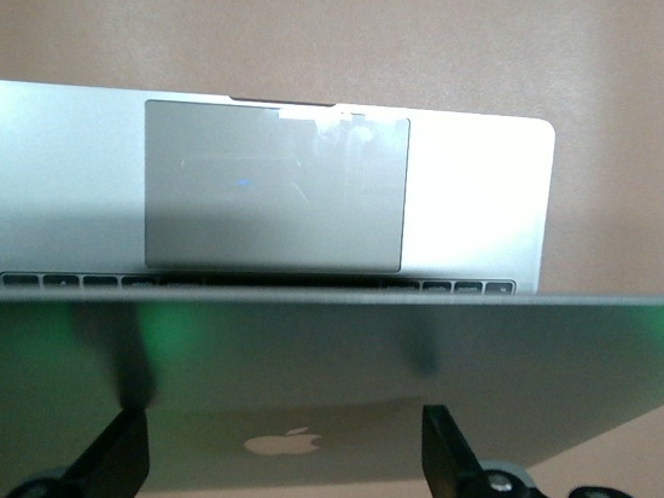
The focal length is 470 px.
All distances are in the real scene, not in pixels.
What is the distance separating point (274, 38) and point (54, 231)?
0.478ft

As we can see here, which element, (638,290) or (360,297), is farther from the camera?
(638,290)

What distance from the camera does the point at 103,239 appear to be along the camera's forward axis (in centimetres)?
22.9

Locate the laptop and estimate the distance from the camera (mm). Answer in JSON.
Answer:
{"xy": [287, 422], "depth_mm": 176}

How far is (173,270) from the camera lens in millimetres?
237

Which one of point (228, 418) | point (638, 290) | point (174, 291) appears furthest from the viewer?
point (638, 290)

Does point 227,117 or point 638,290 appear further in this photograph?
point 638,290

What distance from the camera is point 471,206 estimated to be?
0.261m

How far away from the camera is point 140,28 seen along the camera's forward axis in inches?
8.75

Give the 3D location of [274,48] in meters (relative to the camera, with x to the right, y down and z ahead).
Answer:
(-0.029, -0.102, 0.235)

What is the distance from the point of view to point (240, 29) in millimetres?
230

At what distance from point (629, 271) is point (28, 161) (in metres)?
0.340

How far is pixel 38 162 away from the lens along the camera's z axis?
0.218 metres

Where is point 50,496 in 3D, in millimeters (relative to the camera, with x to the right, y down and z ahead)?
(-62, 55, 102)

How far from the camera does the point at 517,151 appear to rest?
26.1cm

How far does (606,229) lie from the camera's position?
11.13 inches

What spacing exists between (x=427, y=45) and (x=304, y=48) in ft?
0.217

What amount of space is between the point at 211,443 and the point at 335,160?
0.477 feet
